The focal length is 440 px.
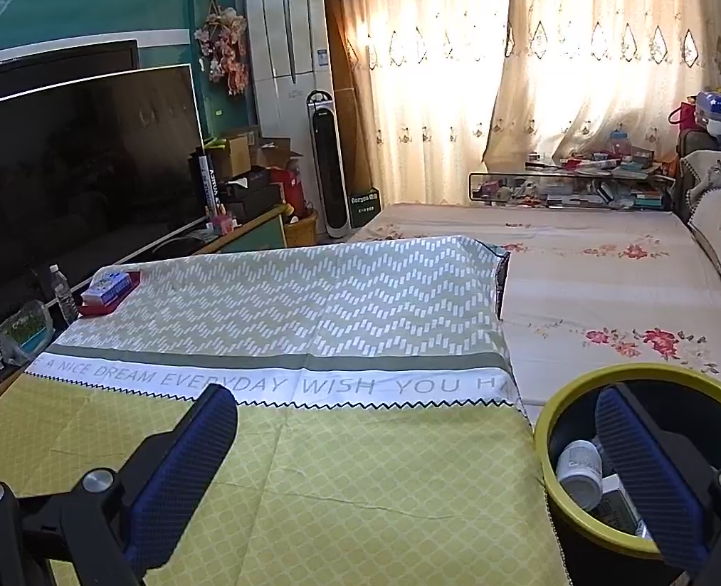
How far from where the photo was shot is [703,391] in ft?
1.09

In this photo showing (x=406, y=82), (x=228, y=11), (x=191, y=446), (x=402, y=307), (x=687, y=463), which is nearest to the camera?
(x=687, y=463)

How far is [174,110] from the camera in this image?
1.93m

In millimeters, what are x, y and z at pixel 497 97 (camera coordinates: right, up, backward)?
(865, 1260, -2527)

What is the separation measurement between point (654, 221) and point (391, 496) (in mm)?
2298

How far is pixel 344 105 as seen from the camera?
108.40 inches

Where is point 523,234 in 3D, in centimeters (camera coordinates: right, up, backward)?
(78.3, 27.9, -199.9)

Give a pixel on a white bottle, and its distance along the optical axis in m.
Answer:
(579, 471), 0.319 m

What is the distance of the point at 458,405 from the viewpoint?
338mm

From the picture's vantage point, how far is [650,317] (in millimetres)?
1214

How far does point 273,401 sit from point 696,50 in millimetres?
2980

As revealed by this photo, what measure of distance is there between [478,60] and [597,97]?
2.646 feet

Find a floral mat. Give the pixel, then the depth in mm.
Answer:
(598,286), 1453 mm

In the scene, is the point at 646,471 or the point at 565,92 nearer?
the point at 646,471

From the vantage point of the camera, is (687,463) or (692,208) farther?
(692,208)

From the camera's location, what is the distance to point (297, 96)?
2.52 metres

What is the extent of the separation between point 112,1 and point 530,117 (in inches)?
102.14

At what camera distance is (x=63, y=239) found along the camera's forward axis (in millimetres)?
1501

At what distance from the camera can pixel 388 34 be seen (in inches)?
101.24
